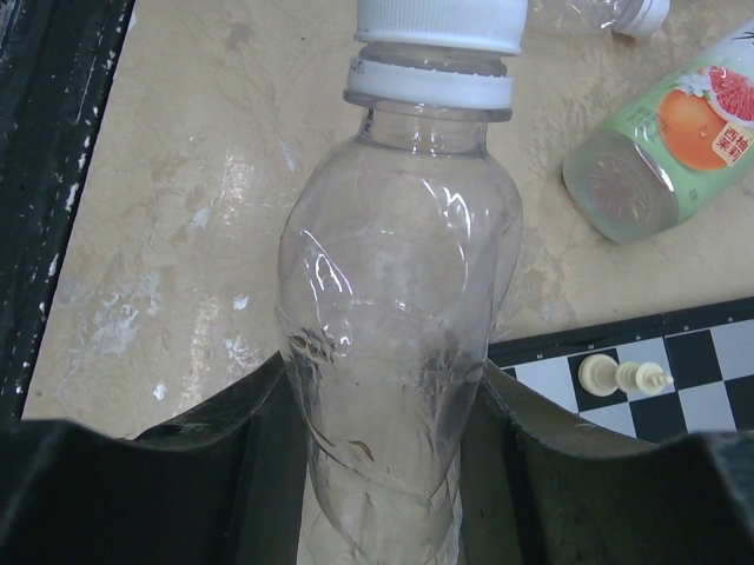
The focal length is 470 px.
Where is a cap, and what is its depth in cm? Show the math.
Position in the image: (480, 24)
Endpoints: (357, 27), (523, 27)
Apparent size = 523 - 357 = 166 px
Actual size ~ 2.8 cm
Distance = focal length * actual size / apparent size = 470 * 2.8 / 166 = 7.9 cm
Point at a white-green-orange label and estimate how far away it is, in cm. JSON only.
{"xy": [692, 123], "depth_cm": 26.0}
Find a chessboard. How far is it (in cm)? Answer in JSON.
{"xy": [702, 346], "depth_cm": 30.7}
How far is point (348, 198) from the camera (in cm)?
8.5
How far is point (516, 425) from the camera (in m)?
0.078
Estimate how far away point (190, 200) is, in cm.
29.3
